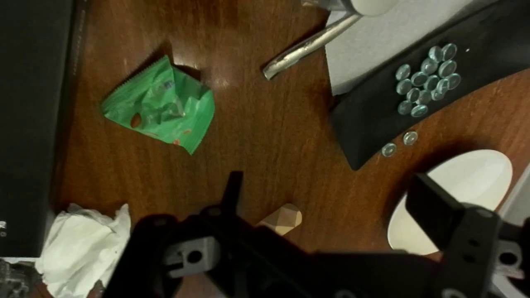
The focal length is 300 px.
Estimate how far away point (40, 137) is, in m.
0.217
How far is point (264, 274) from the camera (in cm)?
8.4
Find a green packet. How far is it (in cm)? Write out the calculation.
Pixel: (162, 96)
Opposite edges: (126, 82), (210, 122)
Span in pixels = sqrt((210 - 126)**2 + (122 - 82)**2) = 93 px
Real span ~ 8.1 cm
Distance from the camera = focal length * real span / span in pixels = 300 * 8.1 / 93 = 26.1 cm
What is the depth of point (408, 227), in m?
0.502
